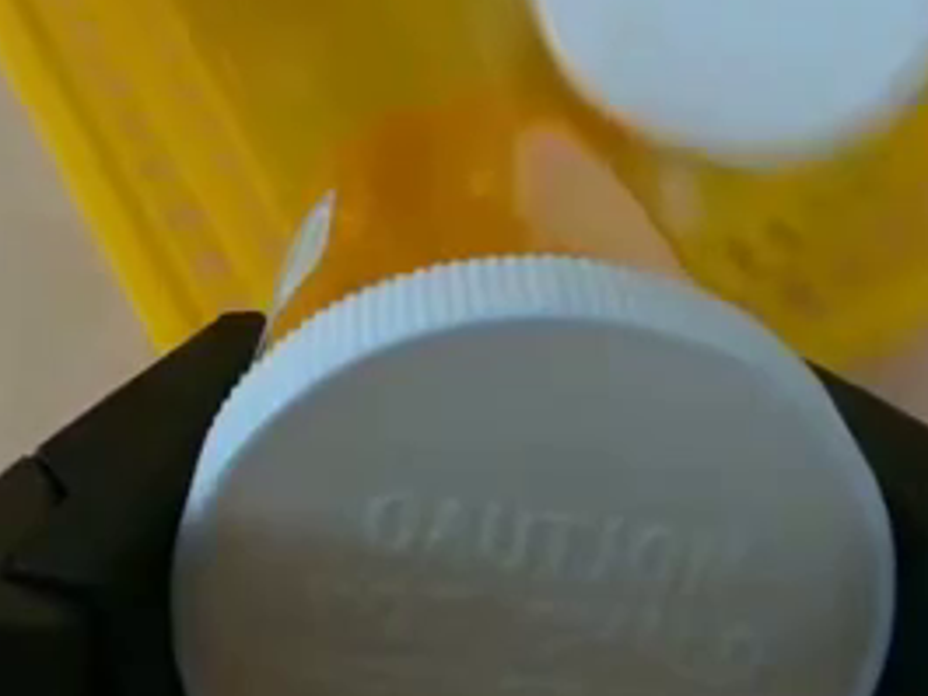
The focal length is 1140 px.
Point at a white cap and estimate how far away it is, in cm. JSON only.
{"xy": [537, 543], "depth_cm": 6.6}
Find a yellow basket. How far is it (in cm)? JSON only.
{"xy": [211, 40], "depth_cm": 18.9}
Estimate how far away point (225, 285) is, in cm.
14.5
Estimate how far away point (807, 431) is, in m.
0.065
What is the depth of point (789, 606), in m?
0.068
